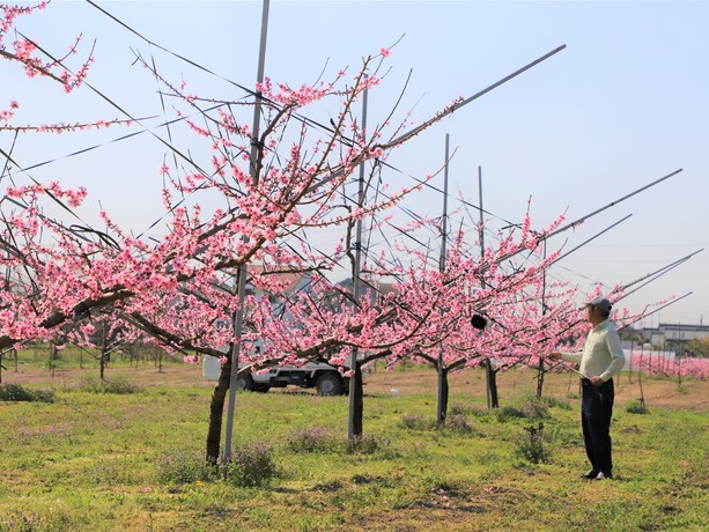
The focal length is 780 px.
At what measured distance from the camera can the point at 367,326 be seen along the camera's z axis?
9421mm

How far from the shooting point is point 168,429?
1511 cm

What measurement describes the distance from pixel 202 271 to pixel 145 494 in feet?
11.5

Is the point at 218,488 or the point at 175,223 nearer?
the point at 175,223

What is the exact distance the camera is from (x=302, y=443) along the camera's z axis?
11780 mm

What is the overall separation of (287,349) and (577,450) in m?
5.05

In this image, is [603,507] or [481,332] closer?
[603,507]

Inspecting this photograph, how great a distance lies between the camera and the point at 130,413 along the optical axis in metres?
18.0

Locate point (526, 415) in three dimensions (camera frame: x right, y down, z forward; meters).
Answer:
(4.06, 3.53, 18.41)

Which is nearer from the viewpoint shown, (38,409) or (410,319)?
(410,319)

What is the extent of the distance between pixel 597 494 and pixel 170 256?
5098mm

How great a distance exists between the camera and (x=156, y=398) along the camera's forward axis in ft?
74.1

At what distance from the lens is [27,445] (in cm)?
1239

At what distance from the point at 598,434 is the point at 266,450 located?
3767mm

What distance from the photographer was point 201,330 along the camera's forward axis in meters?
9.08

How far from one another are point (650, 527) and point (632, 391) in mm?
28506

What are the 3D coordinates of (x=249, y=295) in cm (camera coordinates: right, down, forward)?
(-134, 38, 1000)

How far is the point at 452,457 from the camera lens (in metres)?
11.3

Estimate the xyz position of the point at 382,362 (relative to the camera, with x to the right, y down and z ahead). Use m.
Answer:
(2.00, 6.97, 56.49)

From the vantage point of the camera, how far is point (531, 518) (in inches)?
269

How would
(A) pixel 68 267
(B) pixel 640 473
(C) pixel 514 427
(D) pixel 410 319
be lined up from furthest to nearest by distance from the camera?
(C) pixel 514 427, (D) pixel 410 319, (B) pixel 640 473, (A) pixel 68 267

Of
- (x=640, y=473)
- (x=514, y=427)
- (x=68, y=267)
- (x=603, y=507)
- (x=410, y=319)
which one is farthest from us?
(x=514, y=427)

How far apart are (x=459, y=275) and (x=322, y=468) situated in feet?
9.90
